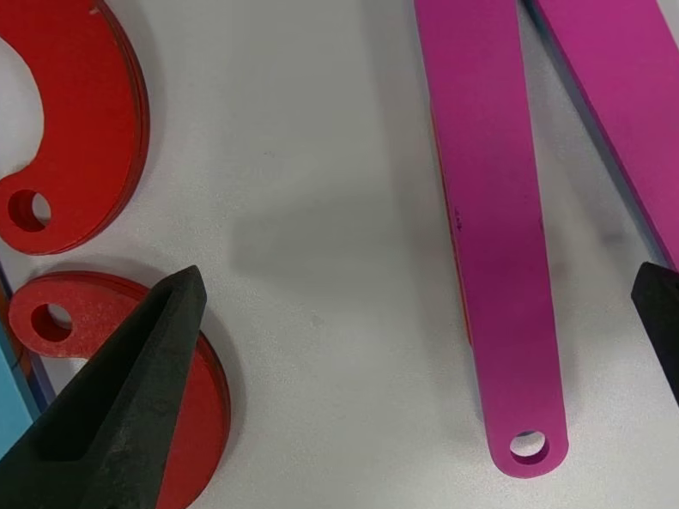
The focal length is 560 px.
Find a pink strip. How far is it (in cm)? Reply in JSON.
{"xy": [469, 33], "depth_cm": 11.2}
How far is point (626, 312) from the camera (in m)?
0.139
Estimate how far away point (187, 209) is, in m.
0.133
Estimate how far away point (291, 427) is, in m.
0.149
